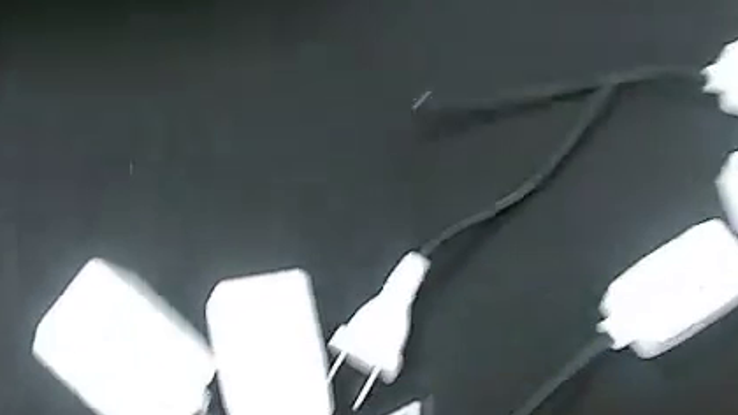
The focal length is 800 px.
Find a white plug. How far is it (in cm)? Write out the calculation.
Pixel: (680, 287)
Edge pixels: (652, 253), (702, 328)
Apparent span = sqrt((702 - 652)^2 + (328 - 253)^2) = 90 px
True span ≈ 3.1 cm
Depth = focal length * true span / apparent span = 800 * 3.1 / 90 = 27.6 cm
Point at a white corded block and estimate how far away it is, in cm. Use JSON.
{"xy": [111, 340], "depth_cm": 24.1}
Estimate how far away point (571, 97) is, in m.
0.334
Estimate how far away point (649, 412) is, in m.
0.271
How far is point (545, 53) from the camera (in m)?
0.344
